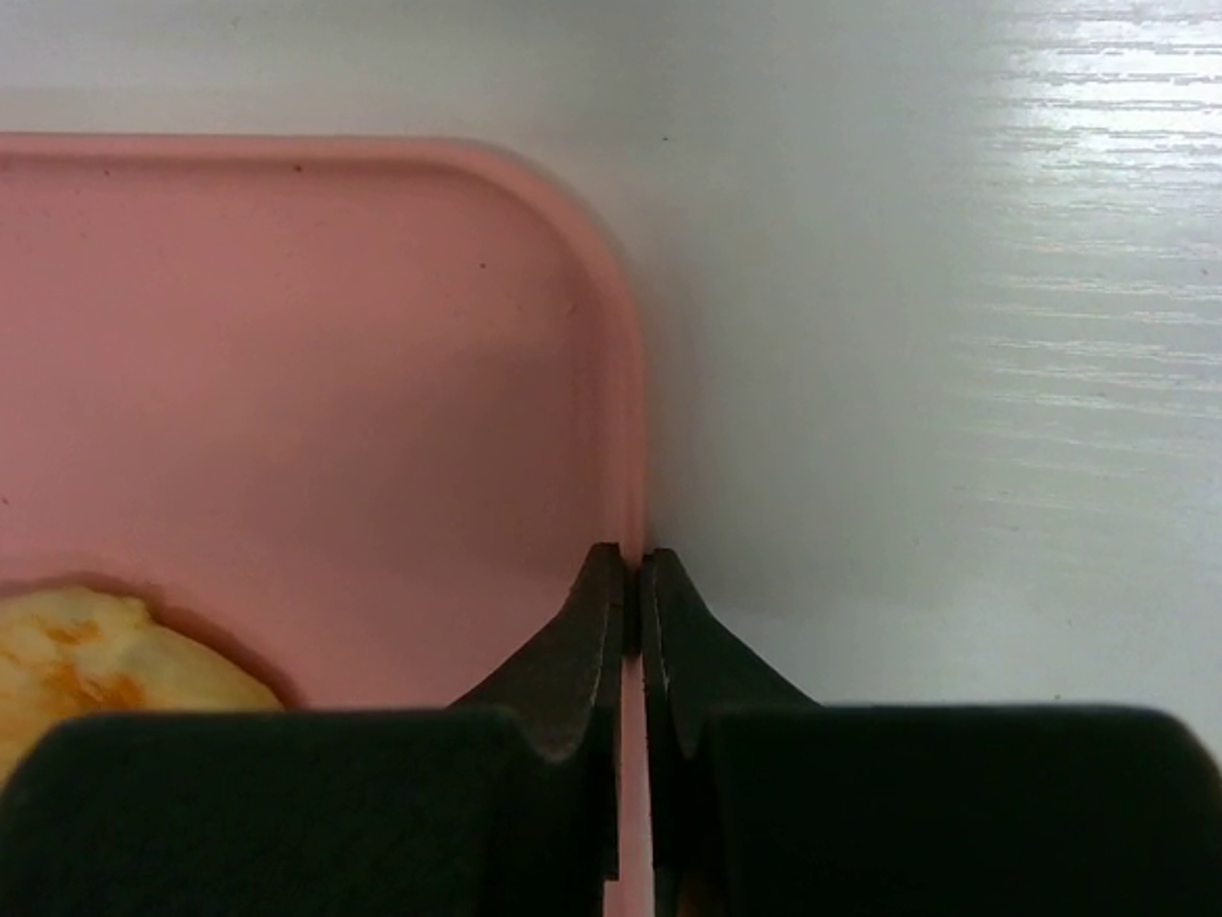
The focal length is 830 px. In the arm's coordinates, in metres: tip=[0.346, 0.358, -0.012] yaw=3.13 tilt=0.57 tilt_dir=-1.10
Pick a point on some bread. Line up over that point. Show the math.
Bread: at (53, 654)
Where the gripper would land: (635, 563)
Gap right in the picture ≈ -0.118 m
Gap up in the picture ≈ -0.026 m
Picture right, in the arm's axes = (cos(yaw), sin(yaw)) = (cos(3.13), sin(3.13)) = (-1.000, 0.012)
Picture up, in the arm's axes = (-sin(yaw), cos(yaw)) = (-0.012, -1.000)
Move = gap right × picture right + gap up × picture up = -0.118 × (-1.000, 0.012) + (-0.026) × (-0.012, -1.000) = (0.118, 0.025) m
Target = tip + move = (0.346, 0.358) + (0.118, 0.025) = (0.464, 0.383) m
Distance to move = √(0.118² + 0.025²) = 0.121 m
Lined up already (within 0.02 m)? 0.121 ≥ 0.02, so no
